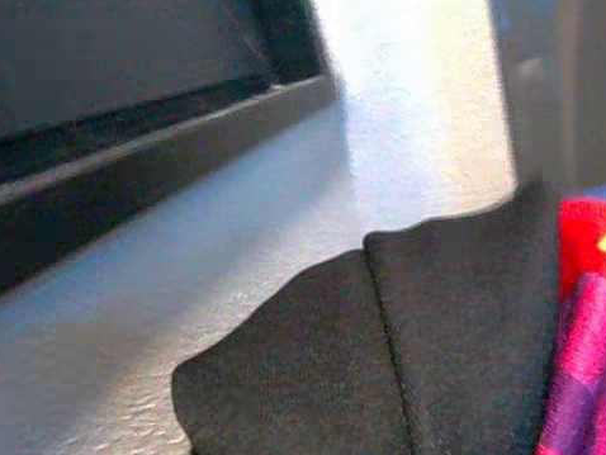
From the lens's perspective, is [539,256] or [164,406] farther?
[164,406]

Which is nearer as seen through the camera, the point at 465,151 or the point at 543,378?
the point at 543,378

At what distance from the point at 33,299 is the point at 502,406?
0.653ft

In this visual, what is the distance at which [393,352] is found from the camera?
7.6 centimetres

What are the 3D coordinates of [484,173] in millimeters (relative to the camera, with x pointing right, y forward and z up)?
(142, 391, 43)

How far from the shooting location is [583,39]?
34.3 centimetres

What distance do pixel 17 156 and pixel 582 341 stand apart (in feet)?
0.79

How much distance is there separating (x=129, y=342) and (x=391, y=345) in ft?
0.70

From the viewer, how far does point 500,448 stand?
2.47 inches

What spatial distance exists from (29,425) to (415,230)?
176mm

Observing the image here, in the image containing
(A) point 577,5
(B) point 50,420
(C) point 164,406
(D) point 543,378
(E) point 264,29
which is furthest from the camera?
(E) point 264,29

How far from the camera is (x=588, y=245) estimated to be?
0.09 meters

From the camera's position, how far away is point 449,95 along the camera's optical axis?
1.264 feet

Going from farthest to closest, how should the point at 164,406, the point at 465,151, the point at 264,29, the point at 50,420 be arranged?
the point at 264,29 > the point at 465,151 > the point at 164,406 > the point at 50,420

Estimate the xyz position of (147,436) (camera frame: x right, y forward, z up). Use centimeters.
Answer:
(-7.7, 26.0, -10.4)

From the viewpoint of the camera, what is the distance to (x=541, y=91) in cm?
36.0

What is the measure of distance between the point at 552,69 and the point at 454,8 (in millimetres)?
82

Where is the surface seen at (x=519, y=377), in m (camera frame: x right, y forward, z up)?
(0.030, 0.068, -0.021)

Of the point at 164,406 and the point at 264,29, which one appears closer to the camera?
the point at 164,406

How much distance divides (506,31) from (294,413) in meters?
0.36

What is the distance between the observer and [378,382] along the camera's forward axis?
7.4cm

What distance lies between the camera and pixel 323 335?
0.09 metres

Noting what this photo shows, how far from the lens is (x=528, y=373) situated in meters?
0.07
